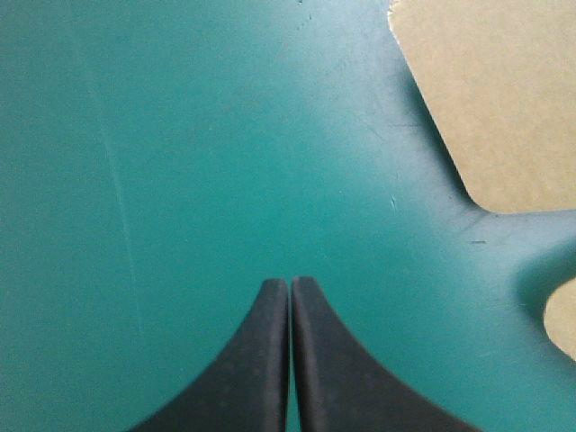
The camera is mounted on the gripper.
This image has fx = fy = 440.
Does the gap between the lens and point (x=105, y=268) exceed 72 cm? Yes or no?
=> no
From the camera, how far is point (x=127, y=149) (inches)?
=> 12 in
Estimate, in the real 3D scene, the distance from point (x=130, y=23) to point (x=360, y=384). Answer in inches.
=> 12 in
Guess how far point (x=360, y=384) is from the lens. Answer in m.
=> 0.07 m
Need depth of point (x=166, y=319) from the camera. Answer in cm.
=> 31 cm
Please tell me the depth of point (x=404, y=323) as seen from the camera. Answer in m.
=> 0.27 m
